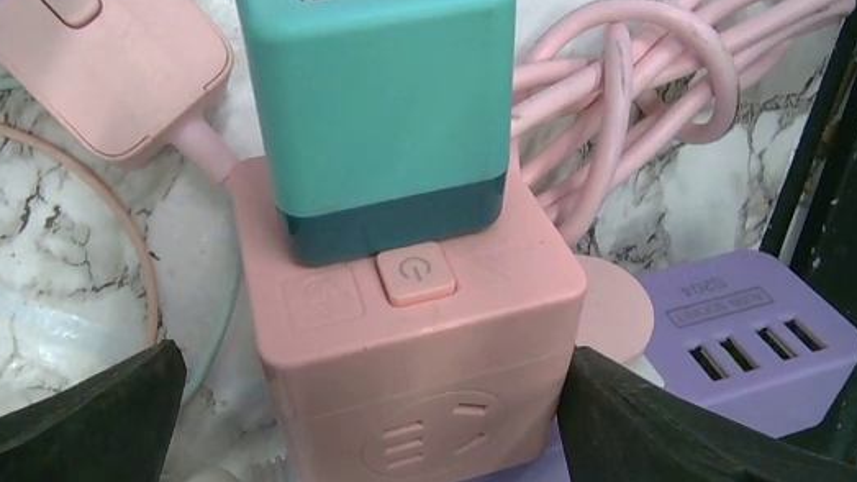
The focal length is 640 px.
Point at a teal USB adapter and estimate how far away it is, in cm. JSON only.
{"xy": [380, 48], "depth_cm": 9.0}
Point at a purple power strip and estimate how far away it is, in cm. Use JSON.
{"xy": [748, 346], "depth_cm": 17.7}
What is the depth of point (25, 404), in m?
0.18
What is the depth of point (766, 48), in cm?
20.5
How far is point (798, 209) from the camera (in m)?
0.25
